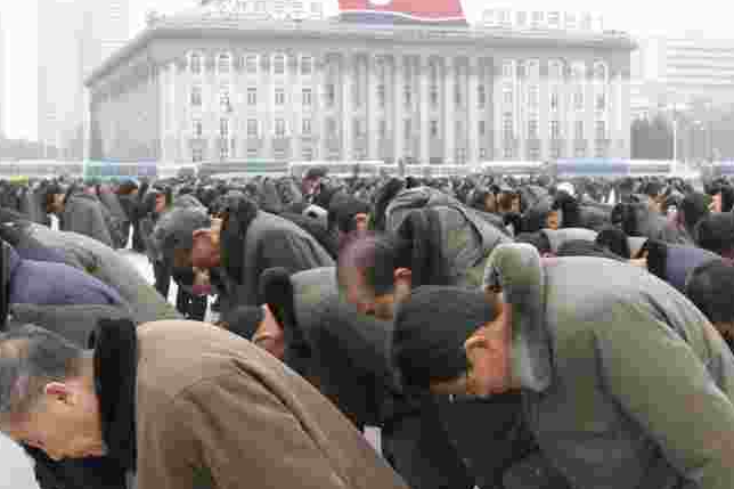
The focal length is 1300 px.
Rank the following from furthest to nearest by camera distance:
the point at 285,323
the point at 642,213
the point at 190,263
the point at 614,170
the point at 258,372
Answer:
the point at 614,170, the point at 642,213, the point at 190,263, the point at 285,323, the point at 258,372

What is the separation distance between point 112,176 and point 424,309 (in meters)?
65.3

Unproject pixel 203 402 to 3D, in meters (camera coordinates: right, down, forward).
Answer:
(-0.28, 0.27, 2.27)

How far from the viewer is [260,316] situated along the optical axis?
4.26 metres

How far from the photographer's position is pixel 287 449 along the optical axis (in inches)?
89.8

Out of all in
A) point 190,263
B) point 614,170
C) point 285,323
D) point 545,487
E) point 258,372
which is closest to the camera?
point 258,372

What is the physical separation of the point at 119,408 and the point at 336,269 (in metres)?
1.83

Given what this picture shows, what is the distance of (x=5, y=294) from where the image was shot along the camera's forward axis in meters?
4.21

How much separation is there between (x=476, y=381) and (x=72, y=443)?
79cm

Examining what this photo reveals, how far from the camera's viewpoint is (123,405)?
236cm

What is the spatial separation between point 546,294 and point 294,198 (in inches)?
505

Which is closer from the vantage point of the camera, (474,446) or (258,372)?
(258,372)

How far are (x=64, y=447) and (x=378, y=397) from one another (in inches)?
74.2

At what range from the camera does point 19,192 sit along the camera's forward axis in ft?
71.4

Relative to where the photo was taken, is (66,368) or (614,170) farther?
(614,170)

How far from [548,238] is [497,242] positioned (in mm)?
1036

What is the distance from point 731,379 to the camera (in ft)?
9.13

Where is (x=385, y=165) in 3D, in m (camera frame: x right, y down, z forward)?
(1.11, -4.61, 76.39)

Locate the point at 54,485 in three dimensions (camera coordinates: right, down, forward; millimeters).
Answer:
(-1089, 838, 4590)

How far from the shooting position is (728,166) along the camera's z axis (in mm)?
66462

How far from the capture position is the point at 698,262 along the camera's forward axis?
188 inches

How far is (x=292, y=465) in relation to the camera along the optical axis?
227cm

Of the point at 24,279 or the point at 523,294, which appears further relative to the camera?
the point at 24,279
